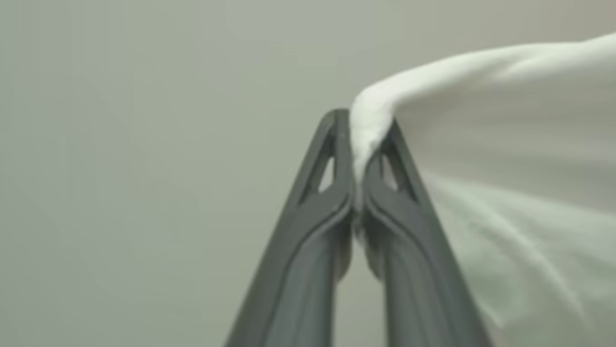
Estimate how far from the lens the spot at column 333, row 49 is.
About 35.2 cm
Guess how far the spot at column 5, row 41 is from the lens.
About 35.9 cm
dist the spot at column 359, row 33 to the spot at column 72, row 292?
About 28.7 cm
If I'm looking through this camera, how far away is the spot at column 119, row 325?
About 41.4 cm
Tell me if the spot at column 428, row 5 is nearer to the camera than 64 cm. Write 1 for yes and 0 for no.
1
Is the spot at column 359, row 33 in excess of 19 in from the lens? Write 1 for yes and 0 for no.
0
